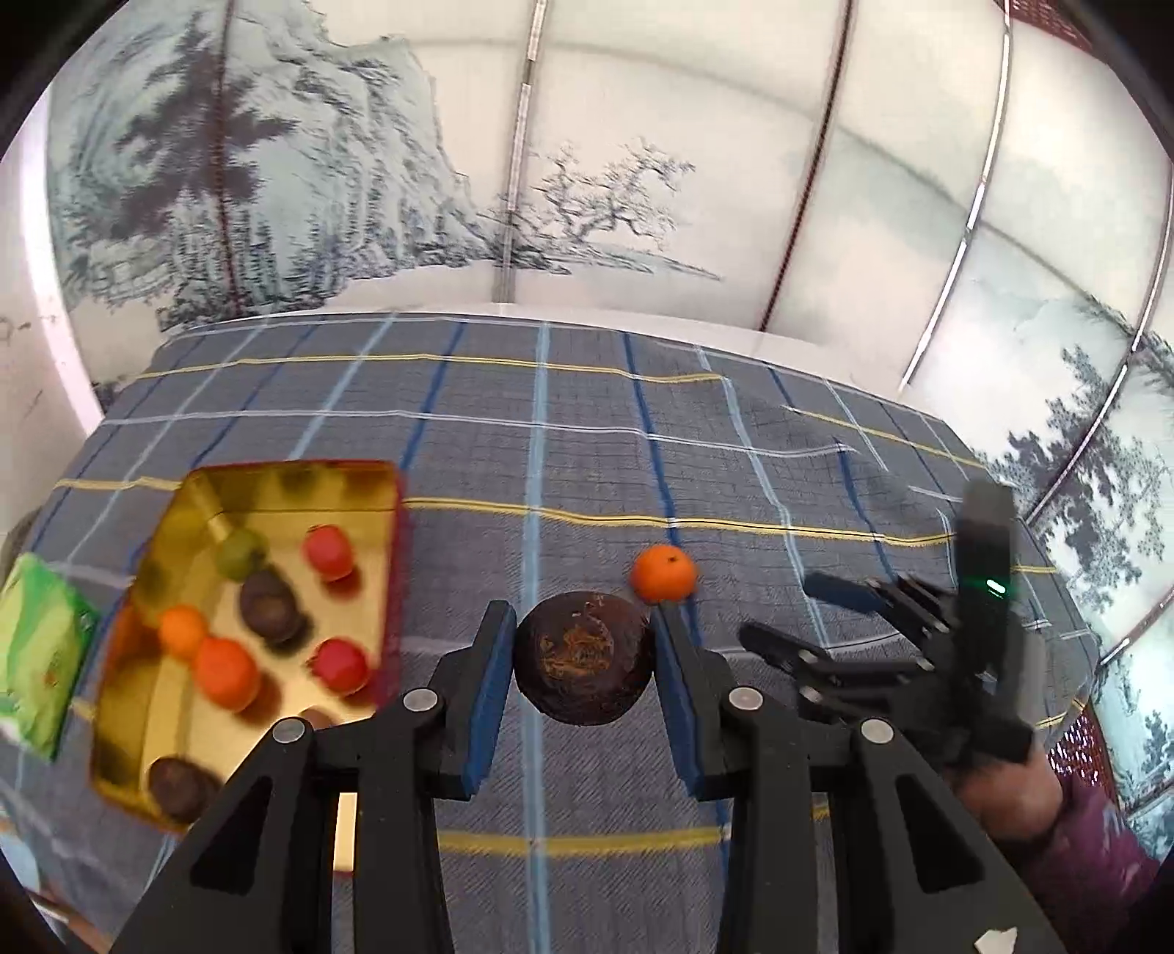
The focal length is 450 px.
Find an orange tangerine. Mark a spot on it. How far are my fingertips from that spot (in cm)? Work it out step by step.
Where the fingertips would meet: pixel (583, 617), depth ~ 13.1 cm
Orange tangerine: pixel (665, 574), depth ~ 26.9 cm
Ahead = object depth - fingertip depth = 26.9 - 13.1 = 13.8 cm
Right of the fingertips ~ 4.9 cm
Down from the fingertips ~ 1.1 cm
Total distance = sqrt(ahead**2 + right**2 + down**2) = sqrt(13.8**2 + 4.9**2 + 1.1**2) = 14.7 cm
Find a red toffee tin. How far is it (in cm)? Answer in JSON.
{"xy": [391, 566], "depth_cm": 22.0}
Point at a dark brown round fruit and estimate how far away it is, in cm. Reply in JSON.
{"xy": [582, 659], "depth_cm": 9.6}
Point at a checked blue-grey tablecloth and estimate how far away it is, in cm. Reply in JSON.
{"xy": [588, 456], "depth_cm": 37.8}
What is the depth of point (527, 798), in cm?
18.6
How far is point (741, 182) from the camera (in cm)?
58.9
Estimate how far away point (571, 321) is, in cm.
58.7
